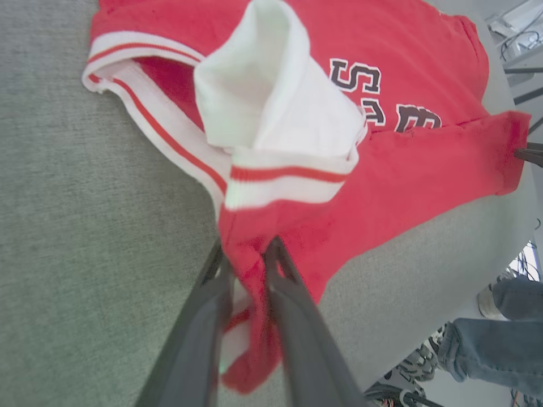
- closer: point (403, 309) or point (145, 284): point (145, 284)
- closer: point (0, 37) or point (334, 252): point (0, 37)
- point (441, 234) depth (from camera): 10.8 inches
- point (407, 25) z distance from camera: 10.7 inches
